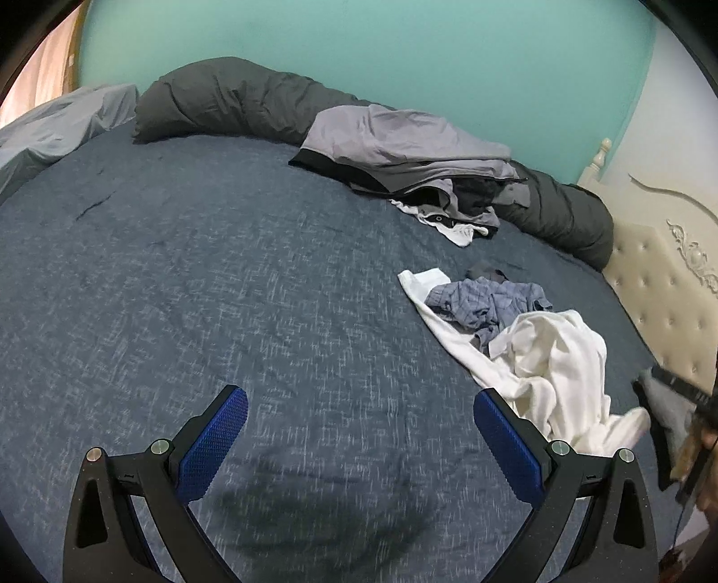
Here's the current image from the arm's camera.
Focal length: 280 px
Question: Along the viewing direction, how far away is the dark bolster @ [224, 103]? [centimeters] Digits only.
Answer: 50.8

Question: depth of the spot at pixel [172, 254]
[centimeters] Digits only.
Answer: 29.2

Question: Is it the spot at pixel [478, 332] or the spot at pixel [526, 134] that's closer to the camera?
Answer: spot at pixel [478, 332]

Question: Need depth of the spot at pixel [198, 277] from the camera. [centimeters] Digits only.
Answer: 28.3

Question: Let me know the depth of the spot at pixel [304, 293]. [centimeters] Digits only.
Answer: 32.4

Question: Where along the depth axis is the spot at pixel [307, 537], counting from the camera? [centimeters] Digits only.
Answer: 15.9

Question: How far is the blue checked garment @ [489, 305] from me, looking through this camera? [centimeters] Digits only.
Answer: 35.8

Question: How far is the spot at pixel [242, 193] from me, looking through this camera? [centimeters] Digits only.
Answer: 42.9

